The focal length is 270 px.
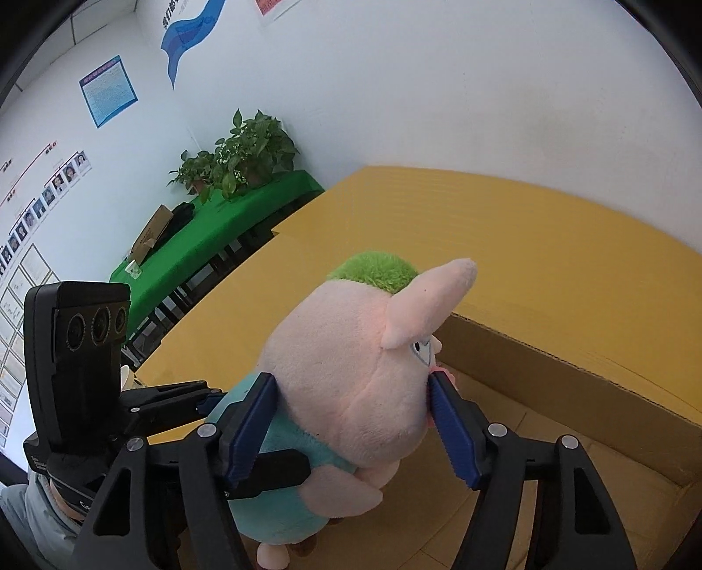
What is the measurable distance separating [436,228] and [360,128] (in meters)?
0.494

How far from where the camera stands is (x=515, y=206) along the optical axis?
1.397 ft

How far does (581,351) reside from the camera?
0.713ft

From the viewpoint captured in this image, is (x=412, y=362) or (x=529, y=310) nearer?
(x=412, y=362)

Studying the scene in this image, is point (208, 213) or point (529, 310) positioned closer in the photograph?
point (529, 310)

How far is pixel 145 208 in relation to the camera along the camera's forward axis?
1630 mm

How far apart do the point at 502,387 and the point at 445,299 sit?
6.78 inches

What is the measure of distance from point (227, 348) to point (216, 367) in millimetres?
38

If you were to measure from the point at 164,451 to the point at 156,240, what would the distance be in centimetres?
147.8

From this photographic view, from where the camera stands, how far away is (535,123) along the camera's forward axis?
1.188ft

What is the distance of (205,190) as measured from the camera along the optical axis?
1009 millimetres

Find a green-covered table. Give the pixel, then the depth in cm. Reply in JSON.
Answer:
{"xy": [211, 241], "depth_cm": 91.4}

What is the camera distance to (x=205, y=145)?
1.592 meters

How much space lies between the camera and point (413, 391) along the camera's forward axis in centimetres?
10.2

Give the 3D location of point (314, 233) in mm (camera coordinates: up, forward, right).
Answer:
(153, 572, -80)

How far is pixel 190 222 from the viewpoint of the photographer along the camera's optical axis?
1222mm

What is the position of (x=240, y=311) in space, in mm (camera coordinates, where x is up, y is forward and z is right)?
(-13, 468, -204)

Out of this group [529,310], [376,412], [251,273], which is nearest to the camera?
[376,412]
